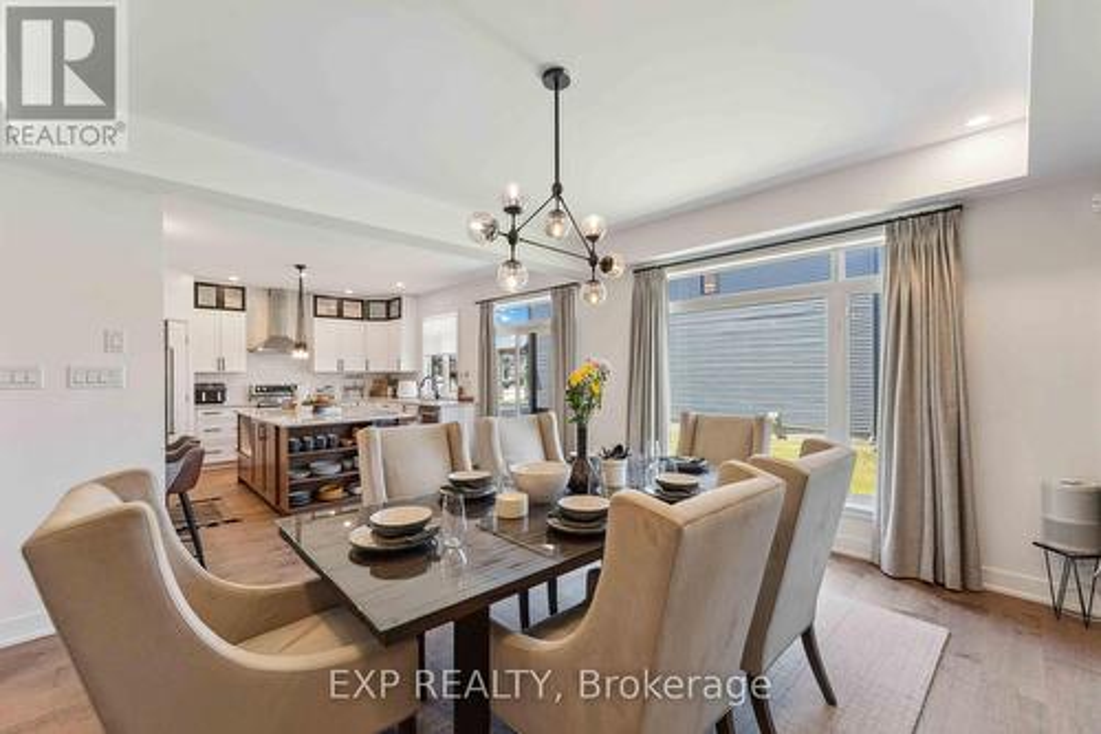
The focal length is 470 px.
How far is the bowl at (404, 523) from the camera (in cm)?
160.5
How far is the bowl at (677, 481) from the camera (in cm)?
202.0
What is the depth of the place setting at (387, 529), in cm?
151.7
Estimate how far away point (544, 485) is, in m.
2.034
